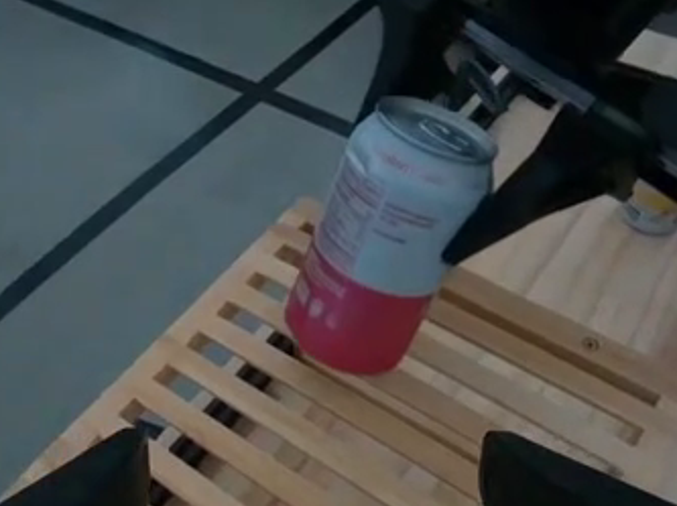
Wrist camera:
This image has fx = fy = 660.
Q: In this image, is the can narrower than 0.03 meters?
A: No.
Q: How long is the can physically?
A: Approx. 0.127 meters.
Q: The can is how far from the camera?
A: Approx. 0.277 meters.
